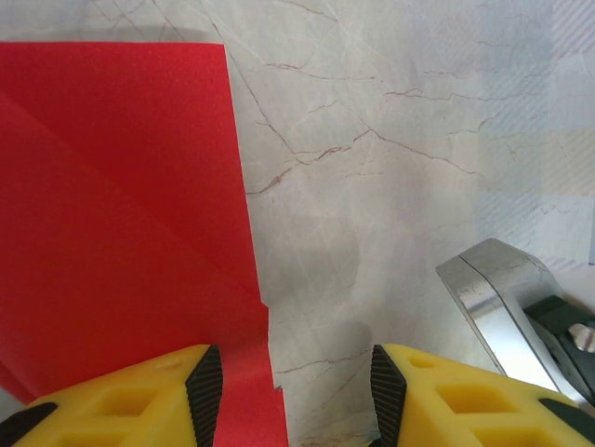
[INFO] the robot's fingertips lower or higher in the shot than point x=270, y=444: Higher
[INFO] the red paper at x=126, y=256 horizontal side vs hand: Left
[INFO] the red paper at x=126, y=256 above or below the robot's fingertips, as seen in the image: Above
